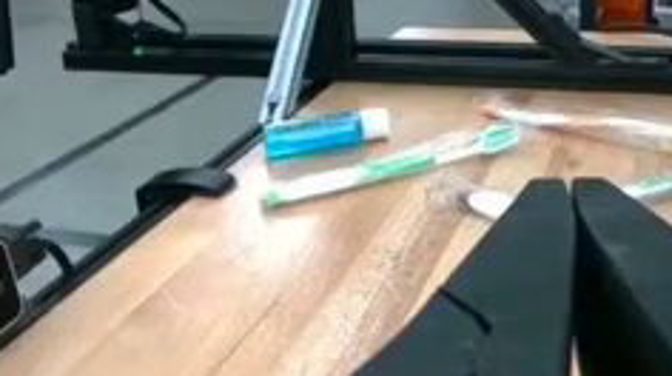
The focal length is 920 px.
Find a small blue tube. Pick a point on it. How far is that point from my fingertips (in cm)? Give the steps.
Where the fingertips would meet: at (565, 212), depth ≈ 10.9 cm
Small blue tube: at (297, 138), depth ≈ 66.2 cm
Forward = object depth − fingertip depth = 66.2 − 10.9 = 55.3 cm
Right of the fingertips ≈ -13.9 cm
Down from the fingertips ≈ 4.1 cm
Total distance = √(forward² + right² + down²) = √(55.3² + (-13.9)² + 4.1²) = 57.2 cm
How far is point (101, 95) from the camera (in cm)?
328.8
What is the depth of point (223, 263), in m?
0.51
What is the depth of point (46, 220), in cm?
237.8
